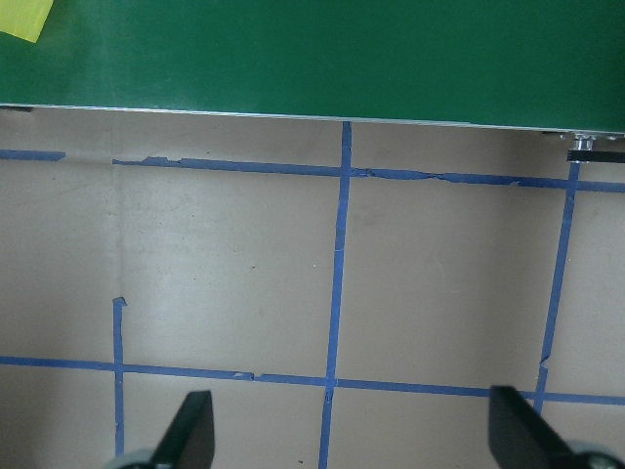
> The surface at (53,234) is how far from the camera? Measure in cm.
49.7 centimetres
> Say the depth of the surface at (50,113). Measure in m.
0.475 metres
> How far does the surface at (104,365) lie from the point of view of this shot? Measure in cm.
52.0 centimetres
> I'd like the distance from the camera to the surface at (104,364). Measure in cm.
52.0 centimetres
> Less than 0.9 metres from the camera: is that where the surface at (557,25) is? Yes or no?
yes
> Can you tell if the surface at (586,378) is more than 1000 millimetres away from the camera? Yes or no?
no
